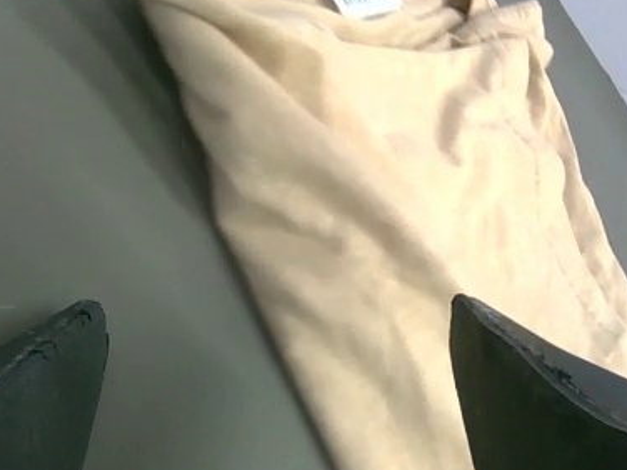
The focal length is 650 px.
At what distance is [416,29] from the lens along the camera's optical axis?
0.30 meters

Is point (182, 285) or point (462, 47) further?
point (462, 47)

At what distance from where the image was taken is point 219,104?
181 mm

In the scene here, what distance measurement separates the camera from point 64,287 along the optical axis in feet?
0.48

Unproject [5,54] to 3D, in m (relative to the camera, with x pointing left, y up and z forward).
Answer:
(0.076, 0.044, 0.154)

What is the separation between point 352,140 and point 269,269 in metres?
0.06

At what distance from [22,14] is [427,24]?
0.660 ft

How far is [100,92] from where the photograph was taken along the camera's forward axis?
17.0cm

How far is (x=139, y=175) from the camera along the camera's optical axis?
17.0cm

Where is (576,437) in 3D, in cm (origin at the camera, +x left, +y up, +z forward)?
(-3.4, -2.6, 8.7)

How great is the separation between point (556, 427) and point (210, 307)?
101 millimetres

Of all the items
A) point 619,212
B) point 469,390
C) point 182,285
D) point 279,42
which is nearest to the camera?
point 469,390

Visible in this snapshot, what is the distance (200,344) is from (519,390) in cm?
8.6

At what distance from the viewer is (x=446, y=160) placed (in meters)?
0.27

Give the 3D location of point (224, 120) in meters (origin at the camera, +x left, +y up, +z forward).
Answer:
(0.025, 0.032, 0.181)

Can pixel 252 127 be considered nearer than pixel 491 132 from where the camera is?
Yes

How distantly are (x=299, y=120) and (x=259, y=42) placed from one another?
0.03 metres

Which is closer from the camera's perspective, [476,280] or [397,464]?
[397,464]

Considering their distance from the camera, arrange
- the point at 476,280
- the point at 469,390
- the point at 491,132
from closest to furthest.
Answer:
the point at 469,390 → the point at 476,280 → the point at 491,132

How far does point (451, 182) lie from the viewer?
0.27 m

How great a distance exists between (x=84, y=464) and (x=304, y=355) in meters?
0.07

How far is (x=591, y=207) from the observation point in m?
0.35

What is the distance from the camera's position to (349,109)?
213mm
